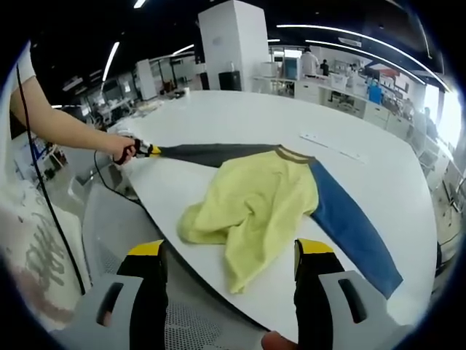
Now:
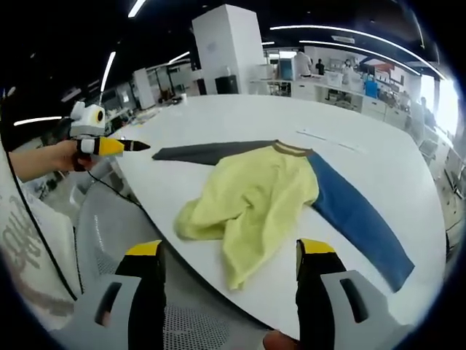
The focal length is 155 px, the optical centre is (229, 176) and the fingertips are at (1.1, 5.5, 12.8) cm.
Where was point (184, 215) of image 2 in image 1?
[188, 219]
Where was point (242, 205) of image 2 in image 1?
[244, 211]
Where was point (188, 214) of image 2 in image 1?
[191, 218]
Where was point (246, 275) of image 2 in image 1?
[246, 281]
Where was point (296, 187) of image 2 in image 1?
[297, 195]
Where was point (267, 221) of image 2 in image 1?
[268, 229]
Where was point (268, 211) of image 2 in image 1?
[269, 219]
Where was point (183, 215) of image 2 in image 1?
[187, 219]
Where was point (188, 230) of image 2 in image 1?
[192, 234]
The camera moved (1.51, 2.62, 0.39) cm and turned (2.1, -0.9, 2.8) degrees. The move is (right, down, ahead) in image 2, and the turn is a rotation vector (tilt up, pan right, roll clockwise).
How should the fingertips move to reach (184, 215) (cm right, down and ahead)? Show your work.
In image 1: (188, 219)
Lens distortion: too large to triangulate
Depth ≈ 32.2 cm
Right of the camera ≈ -10.0 cm
Down from the camera ≈ 8.7 cm
From the fingertips = (right, down, depth) − fingertips = (-10.0, 8.7, 32.2) − (1.1, 5.5, 12.8) = (-11.1, 3.2, 19.4) cm
Between the fingers? no
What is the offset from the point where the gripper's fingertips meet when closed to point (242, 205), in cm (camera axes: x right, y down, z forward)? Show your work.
In image 1: (244, 211)
Lens distortion: too large to triangulate
Depth ≈ 32.0 cm
Right of the camera ≈ 2.5 cm
Down from the camera ≈ 6.1 cm
From the fingertips = (right, down, depth) − fingertips = (2.5, 6.1, 32.0) − (1.1, 5.5, 12.8) = (1.4, 0.6, 19.2) cm
Between the fingers? no
